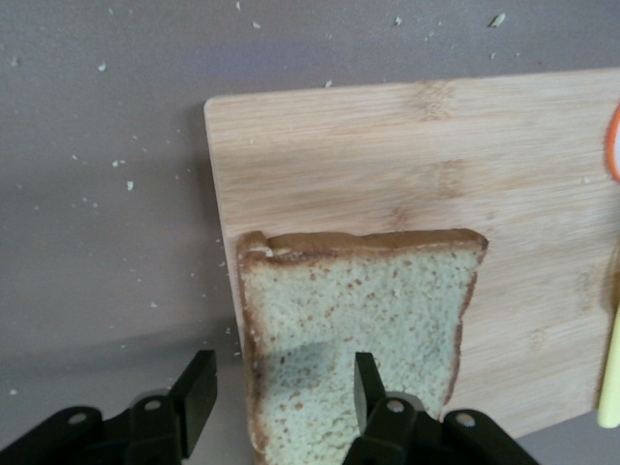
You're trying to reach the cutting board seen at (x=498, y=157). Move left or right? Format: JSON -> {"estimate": "right"}
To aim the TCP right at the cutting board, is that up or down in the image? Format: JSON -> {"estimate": "up"}
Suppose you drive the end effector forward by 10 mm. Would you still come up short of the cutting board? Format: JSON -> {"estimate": true}
